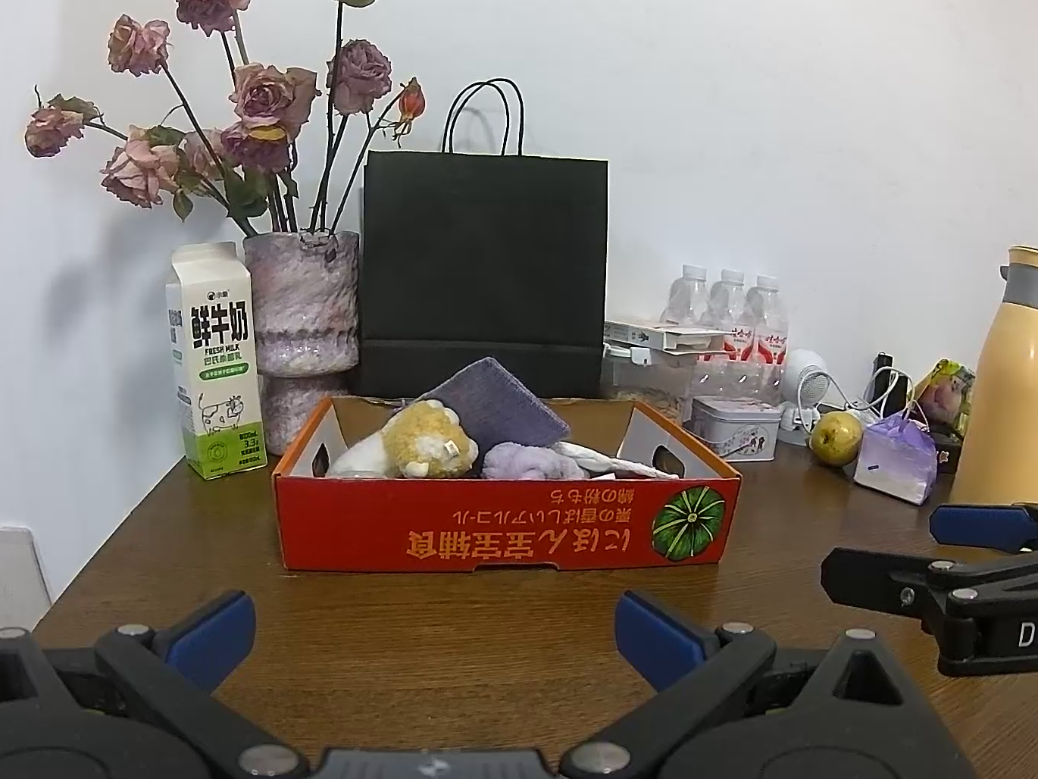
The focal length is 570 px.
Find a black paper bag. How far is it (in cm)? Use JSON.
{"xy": [483, 253], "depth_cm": 54.9}
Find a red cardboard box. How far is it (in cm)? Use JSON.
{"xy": [466, 524], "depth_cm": 36.9}
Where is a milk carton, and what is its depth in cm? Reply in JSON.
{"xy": [209, 291], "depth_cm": 49.0}
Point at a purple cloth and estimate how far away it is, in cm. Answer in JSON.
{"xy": [495, 407], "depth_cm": 44.2}
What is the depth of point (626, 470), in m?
0.445
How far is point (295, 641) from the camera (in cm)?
31.1
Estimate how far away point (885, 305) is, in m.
0.691
